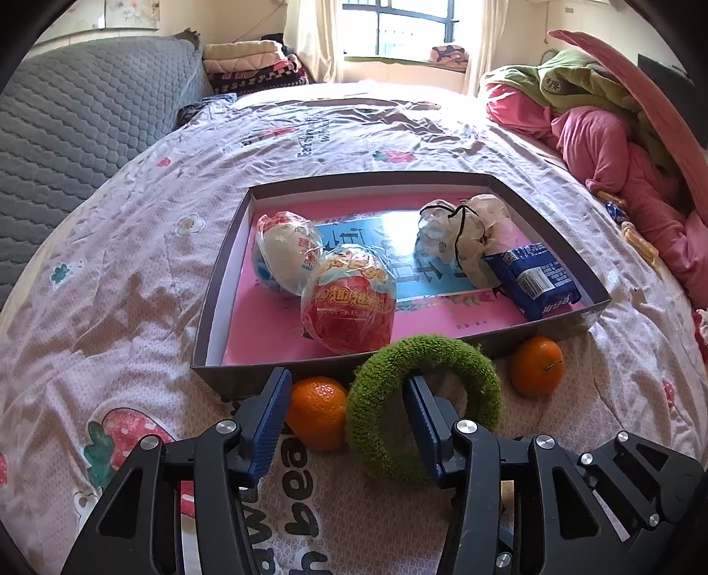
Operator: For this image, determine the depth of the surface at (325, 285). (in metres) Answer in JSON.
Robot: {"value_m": 0.14}
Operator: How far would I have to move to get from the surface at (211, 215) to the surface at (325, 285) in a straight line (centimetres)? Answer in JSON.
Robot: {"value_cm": 22}
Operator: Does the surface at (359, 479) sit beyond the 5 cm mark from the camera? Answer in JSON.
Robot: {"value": true}
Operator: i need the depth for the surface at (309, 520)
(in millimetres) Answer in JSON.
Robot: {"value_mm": 104}
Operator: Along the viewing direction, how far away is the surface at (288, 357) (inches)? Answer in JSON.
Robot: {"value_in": 6}
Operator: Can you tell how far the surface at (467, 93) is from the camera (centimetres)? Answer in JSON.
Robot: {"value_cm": 201}
